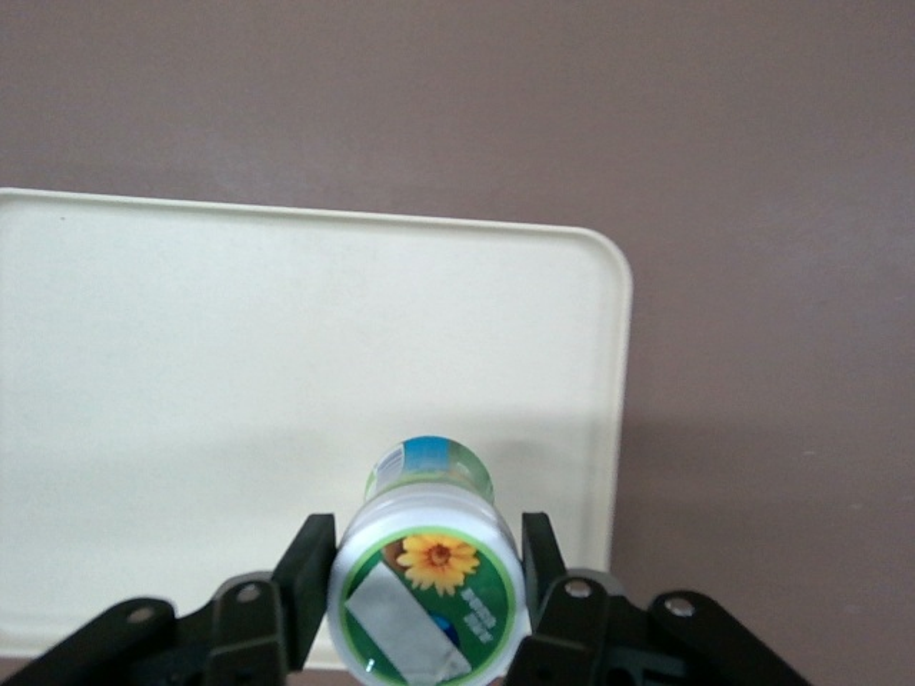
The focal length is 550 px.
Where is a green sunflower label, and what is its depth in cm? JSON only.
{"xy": [426, 613], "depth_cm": 14.0}
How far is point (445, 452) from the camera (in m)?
0.203
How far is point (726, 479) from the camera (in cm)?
33.8
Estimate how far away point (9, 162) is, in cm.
31.6
